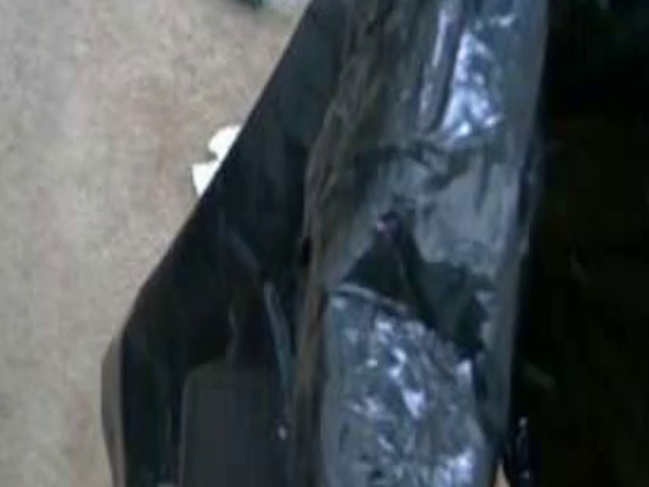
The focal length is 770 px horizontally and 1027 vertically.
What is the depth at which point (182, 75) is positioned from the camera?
672mm

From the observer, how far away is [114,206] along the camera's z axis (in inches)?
23.56

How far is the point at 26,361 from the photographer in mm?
523

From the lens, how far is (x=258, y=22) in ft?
2.385

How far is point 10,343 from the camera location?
0.524 meters

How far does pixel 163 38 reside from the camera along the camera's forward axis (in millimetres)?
679

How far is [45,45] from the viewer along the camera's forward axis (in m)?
0.630

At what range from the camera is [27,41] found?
2.051ft

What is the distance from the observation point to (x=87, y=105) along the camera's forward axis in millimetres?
624
